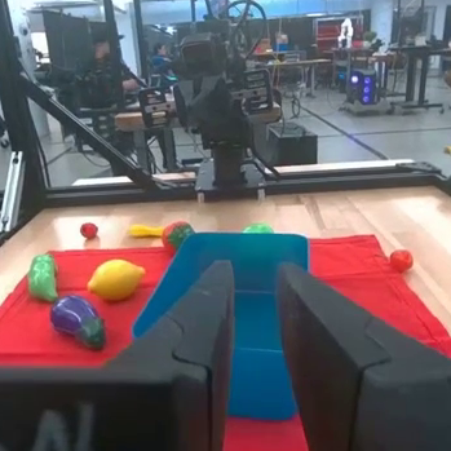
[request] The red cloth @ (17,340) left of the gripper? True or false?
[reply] true
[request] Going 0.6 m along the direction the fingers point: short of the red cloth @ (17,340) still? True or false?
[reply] false
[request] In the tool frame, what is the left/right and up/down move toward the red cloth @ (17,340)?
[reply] left by 0.203 m; down by 0.195 m
